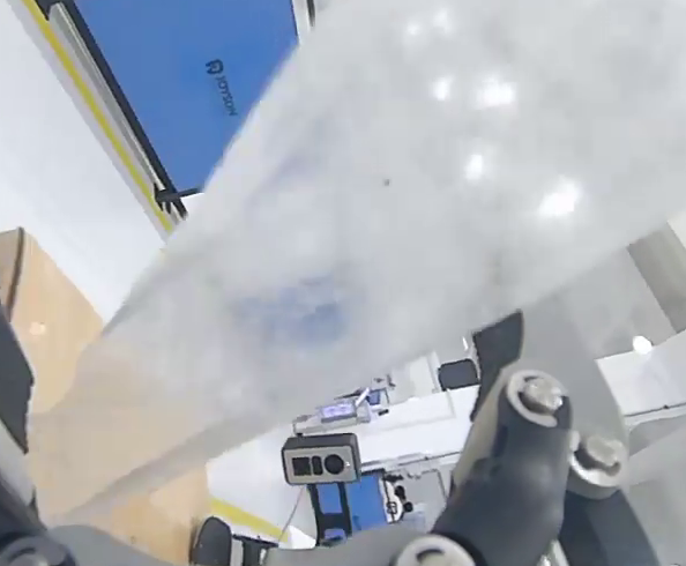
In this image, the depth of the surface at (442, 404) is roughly 625.5 cm.
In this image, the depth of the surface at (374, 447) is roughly 617.6 cm.
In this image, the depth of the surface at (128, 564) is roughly 6.3 cm.
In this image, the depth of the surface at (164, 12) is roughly 215.3 cm.
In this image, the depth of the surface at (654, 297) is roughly 624.8 cm.
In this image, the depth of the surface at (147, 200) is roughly 287.1 cm.
